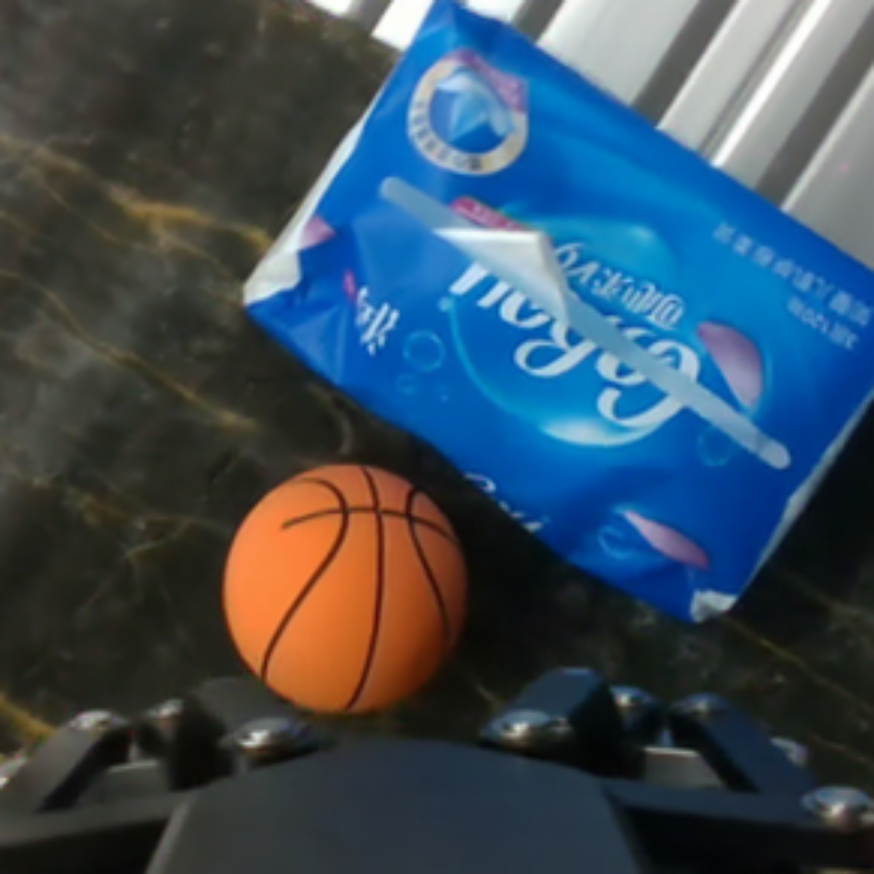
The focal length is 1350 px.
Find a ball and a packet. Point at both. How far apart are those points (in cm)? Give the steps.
Ball: pixel (346, 587), depth ≈ 31.2 cm
Packet: pixel (587, 346), depth ≈ 31.0 cm
Offset in the image plane ≈ 7.8 cm
Depth offset = 31.2 − 31.0 = 0.2 cm
Total distance = √(offset in the image plane² + depth offset²) = √(7.8² + 0.2²) = 7.8 cm
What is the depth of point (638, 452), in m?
0.31
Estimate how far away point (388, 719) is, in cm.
37.1
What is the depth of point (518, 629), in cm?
36.7
